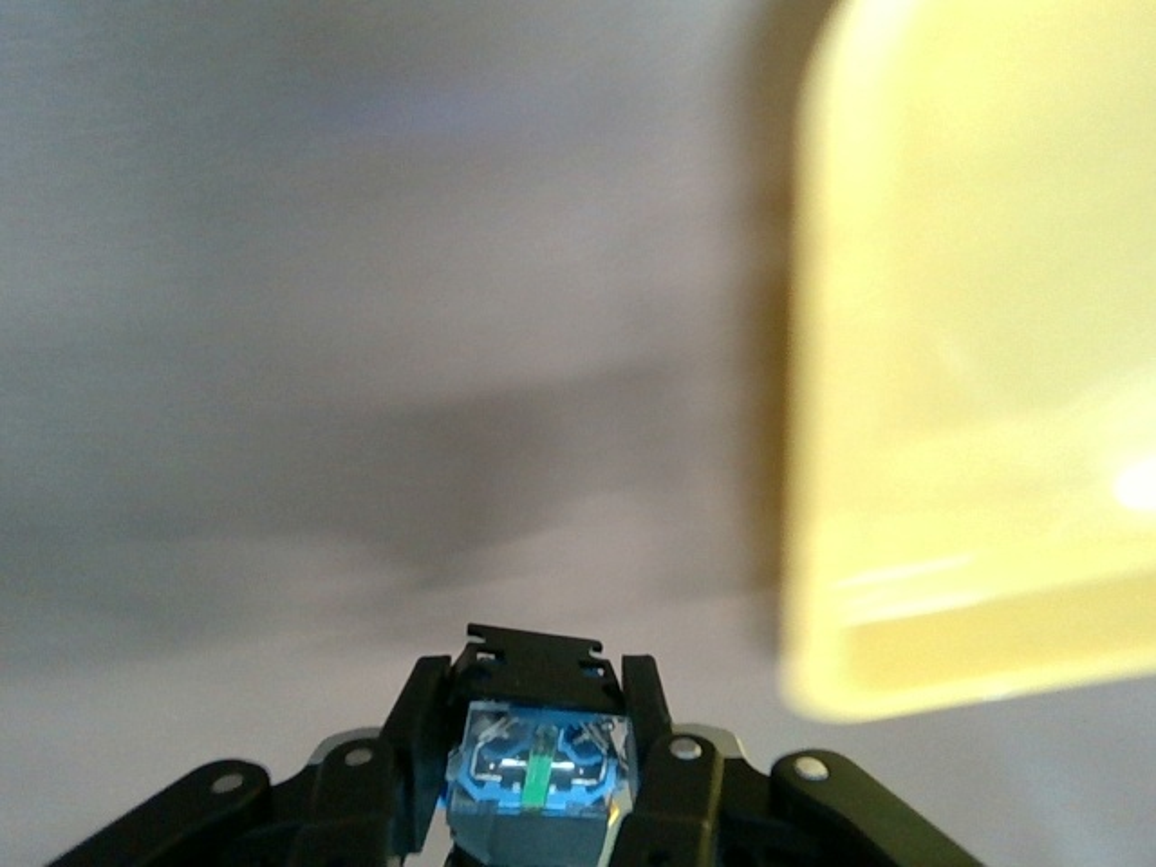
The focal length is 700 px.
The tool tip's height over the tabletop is 67 mm.
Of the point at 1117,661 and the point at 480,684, the point at 480,684 is higher.
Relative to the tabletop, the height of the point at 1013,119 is 0 mm.
